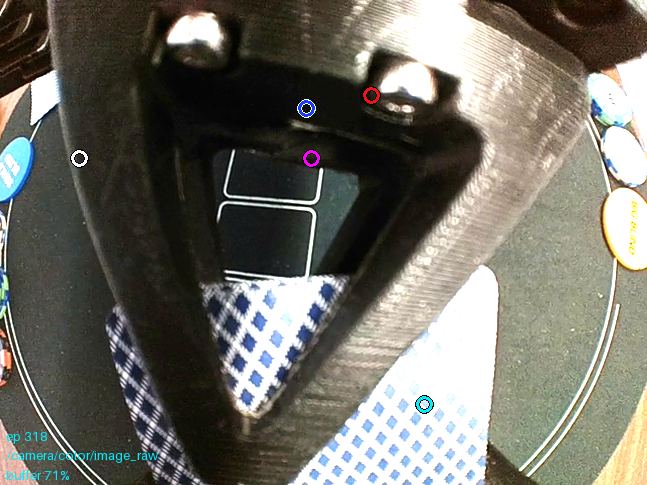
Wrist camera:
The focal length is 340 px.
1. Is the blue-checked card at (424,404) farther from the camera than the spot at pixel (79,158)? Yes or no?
Yes
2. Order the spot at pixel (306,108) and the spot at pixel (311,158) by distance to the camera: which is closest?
The spot at pixel (306,108)
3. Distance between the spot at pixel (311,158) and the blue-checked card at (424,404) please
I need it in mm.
About 49 mm
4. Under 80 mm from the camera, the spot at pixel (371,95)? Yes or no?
Yes
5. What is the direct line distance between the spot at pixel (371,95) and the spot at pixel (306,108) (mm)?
About 9 mm
